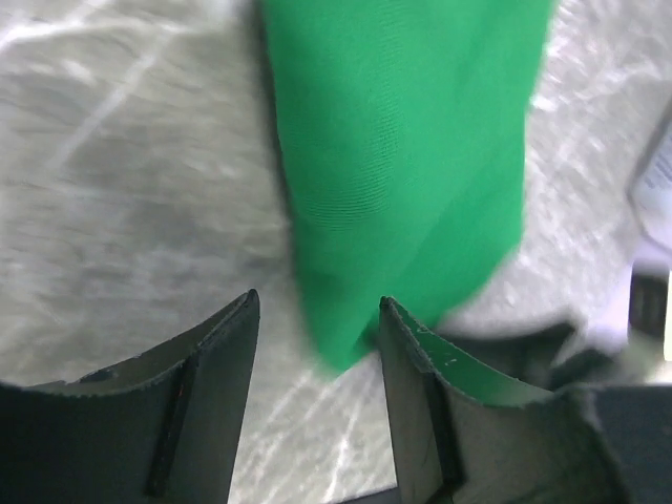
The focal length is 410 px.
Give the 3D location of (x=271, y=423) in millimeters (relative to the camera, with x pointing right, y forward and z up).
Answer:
(-38, 245, -101)

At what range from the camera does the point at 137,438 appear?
0.06 meters

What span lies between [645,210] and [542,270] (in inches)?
8.61

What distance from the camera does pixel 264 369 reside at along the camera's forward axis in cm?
22.4

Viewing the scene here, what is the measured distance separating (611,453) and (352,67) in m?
0.14

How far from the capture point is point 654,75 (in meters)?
0.42

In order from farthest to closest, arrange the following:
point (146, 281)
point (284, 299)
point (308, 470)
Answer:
1. point (308, 470)
2. point (284, 299)
3. point (146, 281)

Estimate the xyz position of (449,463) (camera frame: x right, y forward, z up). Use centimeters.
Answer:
(1.7, 6.1, -3.1)

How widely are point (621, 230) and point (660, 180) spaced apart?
0.09 metres

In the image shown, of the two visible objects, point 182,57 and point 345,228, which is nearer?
point 182,57

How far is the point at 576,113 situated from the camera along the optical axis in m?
0.34

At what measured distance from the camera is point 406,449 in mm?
94

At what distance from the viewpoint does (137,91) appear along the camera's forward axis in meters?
0.14

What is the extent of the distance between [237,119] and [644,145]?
519 millimetres

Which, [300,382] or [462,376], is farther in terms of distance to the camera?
[300,382]

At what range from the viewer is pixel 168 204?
15.9cm

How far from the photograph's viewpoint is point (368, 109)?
0.15 metres
